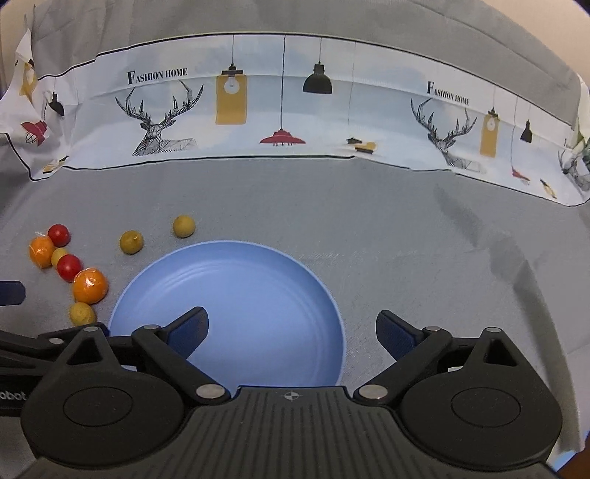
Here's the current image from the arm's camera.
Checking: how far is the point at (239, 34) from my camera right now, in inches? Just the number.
16.0
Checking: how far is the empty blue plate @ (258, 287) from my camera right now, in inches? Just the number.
10.3
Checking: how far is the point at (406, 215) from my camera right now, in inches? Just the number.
14.3
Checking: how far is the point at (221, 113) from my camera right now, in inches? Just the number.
19.5
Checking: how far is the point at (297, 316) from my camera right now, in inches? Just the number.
9.6
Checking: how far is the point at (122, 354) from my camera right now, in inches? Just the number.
3.1
